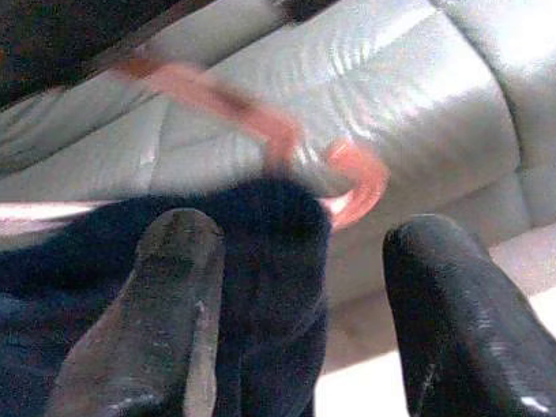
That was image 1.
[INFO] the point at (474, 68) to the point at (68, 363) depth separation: 0.675 meters.
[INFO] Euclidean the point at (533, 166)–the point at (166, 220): 0.806 meters.
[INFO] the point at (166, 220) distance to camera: 0.092 meters.
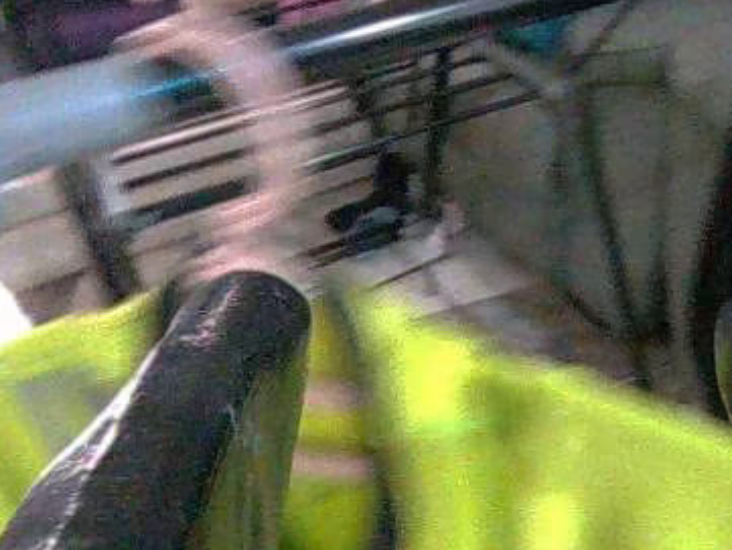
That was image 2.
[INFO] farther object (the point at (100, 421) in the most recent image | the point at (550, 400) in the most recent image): The point at (550, 400) in the most recent image.
